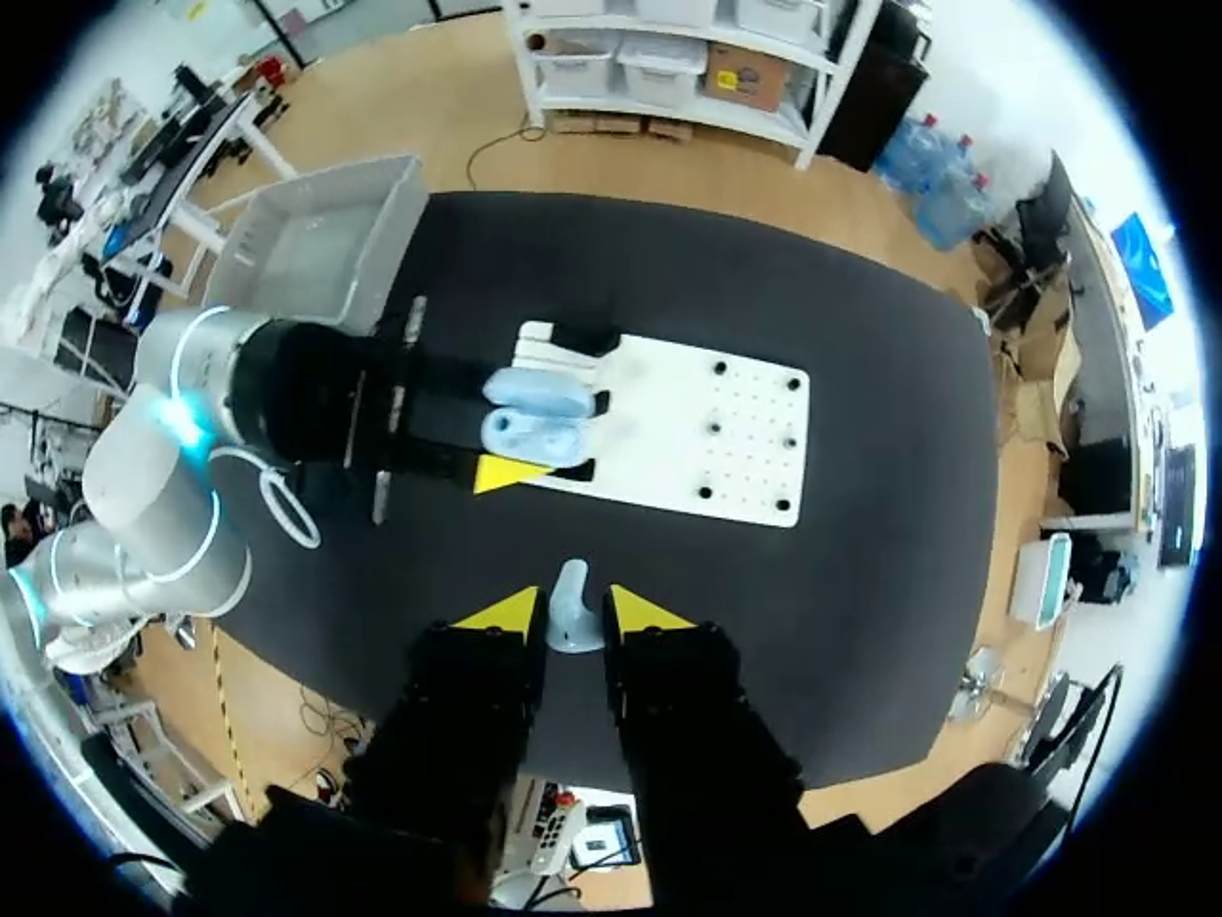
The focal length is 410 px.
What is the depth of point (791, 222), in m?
1.20
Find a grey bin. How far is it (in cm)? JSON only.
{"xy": [316, 247], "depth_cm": 44.2}
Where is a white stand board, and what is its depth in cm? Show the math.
Location: (701, 430)
Opposite edges: (645, 504), (671, 344)
Size in the image = sqrt((671 - 645)**2 + (504 - 344)**2) = 162 px
Actual size ~ 15.5 cm
Depth = focal length * actual size / size in the image = 410 * 15.5 / 162 = 39.2 cm
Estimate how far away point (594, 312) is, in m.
0.40
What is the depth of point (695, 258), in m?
0.40
